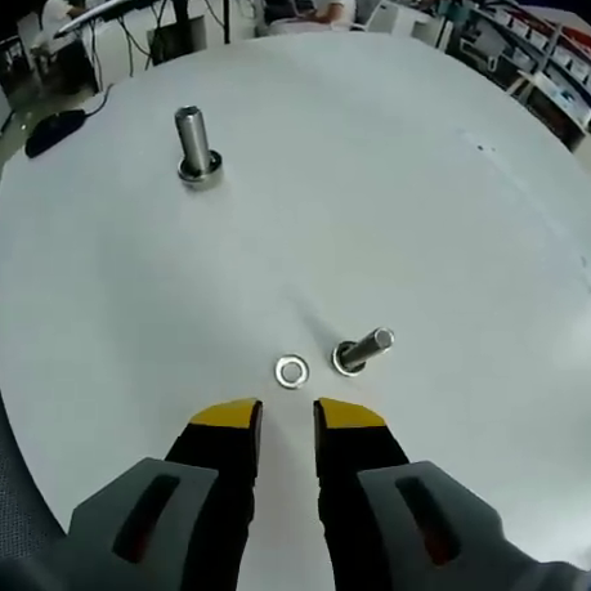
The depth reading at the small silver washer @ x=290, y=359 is 15.0 cm.
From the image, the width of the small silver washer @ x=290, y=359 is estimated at 1.9 cm.
